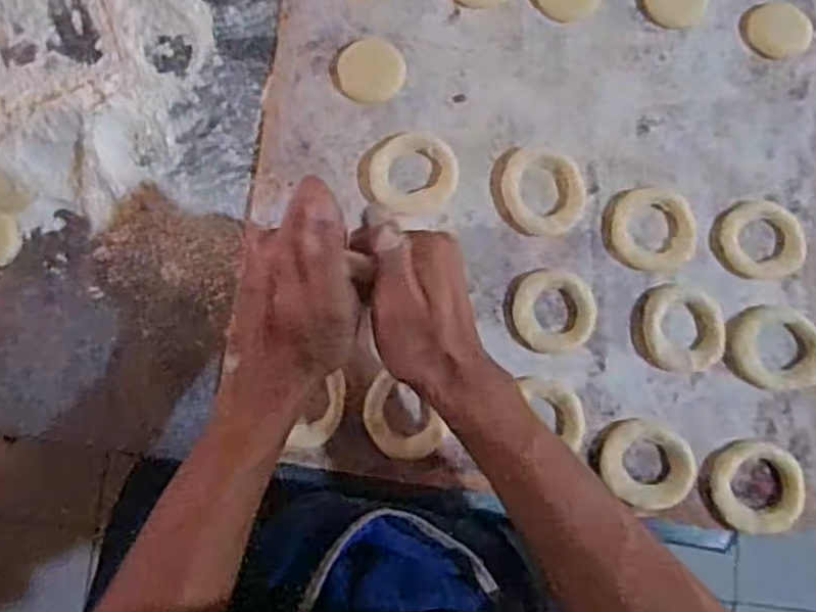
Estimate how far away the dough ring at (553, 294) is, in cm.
50.6
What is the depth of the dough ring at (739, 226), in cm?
51.2
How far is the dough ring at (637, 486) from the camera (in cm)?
49.3
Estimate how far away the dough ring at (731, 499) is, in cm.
49.1
